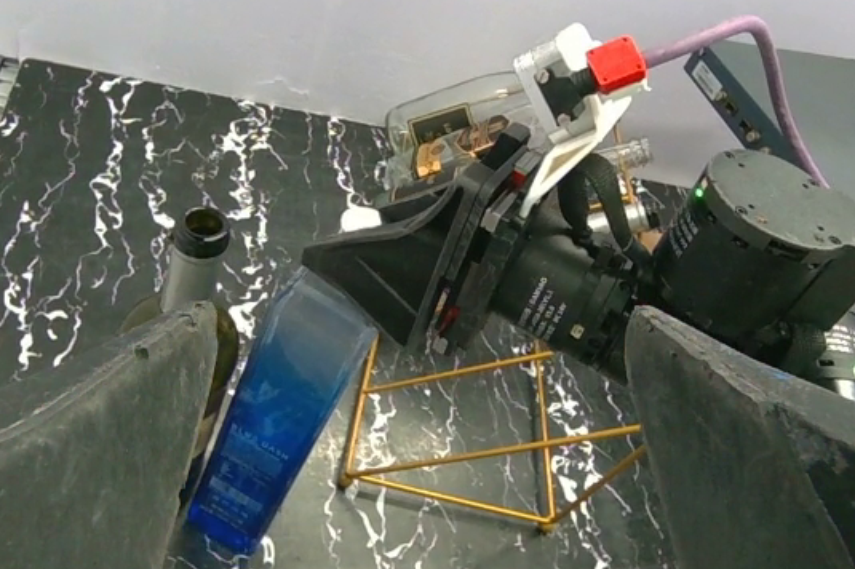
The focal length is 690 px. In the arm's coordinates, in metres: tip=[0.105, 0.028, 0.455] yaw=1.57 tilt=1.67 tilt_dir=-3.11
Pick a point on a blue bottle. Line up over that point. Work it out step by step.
Blue bottle: pixel (307, 355)
Going straight down, the gripper lands: below the image
Error right in the image ≈ 0.012 m
Error up in the image ≈ 0.132 m
Image right, in the arm's axes = (cos(yaw), sin(yaw)) = (cos(1.57), sin(1.57)) = (0.001, 1.000)
Image up, in the arm's axes = (-sin(yaw), cos(yaw)) = (-1.000, 0.001)
Move = error right × image right + error up × image up = 0.012 × (0.001, 1.000) + 0.132 × (-1.000, 0.001) = (-0.132, 0.012) m
New position = tip + move = (0.105, 0.028) + (-0.132, 0.012) = (-0.027, 0.040) m
Length of the move = √((-0.132)² + 0.012²) = 0.133 m
Lined up before the move (within 0.02 m)? 0.133 ≥ 0.02, so no
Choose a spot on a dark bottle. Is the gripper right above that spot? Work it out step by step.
Dark bottle: pixel (198, 243)
Going straight down, the gripper lands: below the image
Error right in the image ≈ -0.058 m
Error up in the image ≈ 0.153 m
Image right, in the arm's axes = (cos(yaw), sin(yaw)) = (cos(1.57), sin(1.57)) = (0.001, 1.000)
Image up, in the arm's axes = (-sin(yaw), cos(yaw)) = (-1.000, 0.001)
Move = error right × image right + error up × image up = -0.058 × (0.001, 1.000) + 0.153 × (-1.000, 0.001) = (-0.153, -0.058) m
New position = tip + move = (0.105, 0.028) + (-0.153, -0.058) = (-0.048, -0.030) m
Length of the move = √((-0.153)² + (-0.058)²) = 0.164 m
Lined up (within 0.02 m)? 0.164 ≥ 0.02, so no
